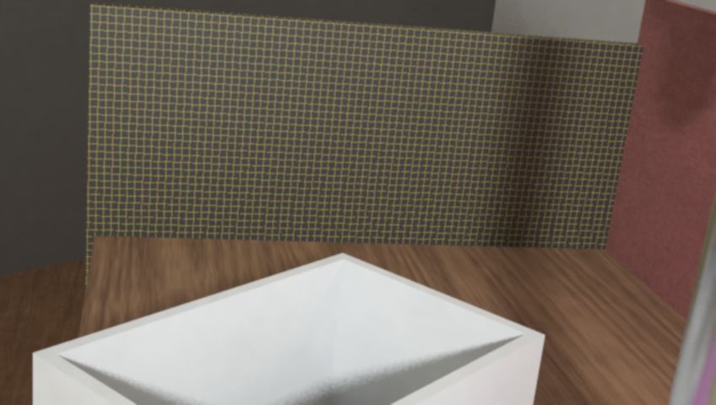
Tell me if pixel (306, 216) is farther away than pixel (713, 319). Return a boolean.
True
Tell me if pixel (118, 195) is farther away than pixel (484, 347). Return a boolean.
True
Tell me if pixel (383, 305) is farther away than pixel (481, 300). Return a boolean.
False
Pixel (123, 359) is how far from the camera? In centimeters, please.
Approx. 68.2 centimetres
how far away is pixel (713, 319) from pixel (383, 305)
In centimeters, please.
Approx. 34.6 centimetres
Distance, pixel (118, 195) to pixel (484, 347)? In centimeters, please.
Approx. 67.8 centimetres
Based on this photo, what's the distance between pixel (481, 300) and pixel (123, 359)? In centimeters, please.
Approx. 63.0 centimetres
